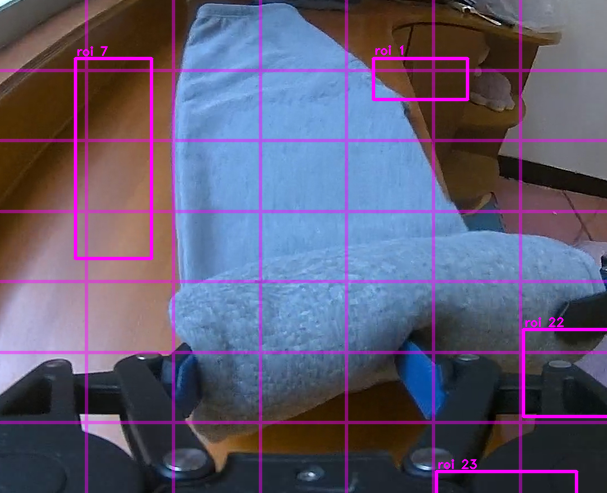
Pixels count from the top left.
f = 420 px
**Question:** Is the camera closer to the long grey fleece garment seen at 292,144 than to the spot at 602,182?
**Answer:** yes

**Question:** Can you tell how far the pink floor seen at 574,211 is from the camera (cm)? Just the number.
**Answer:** 174.4

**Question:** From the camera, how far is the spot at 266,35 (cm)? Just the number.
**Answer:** 57.4

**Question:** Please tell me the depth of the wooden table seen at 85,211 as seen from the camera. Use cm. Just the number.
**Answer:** 32.7

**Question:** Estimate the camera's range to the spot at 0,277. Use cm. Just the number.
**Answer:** 26.8

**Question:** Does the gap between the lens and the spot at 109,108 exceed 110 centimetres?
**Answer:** no

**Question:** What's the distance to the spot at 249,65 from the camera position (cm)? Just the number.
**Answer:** 49.6

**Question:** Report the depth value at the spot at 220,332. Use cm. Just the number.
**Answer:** 12.9

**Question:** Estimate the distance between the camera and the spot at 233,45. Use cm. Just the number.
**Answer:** 54.3

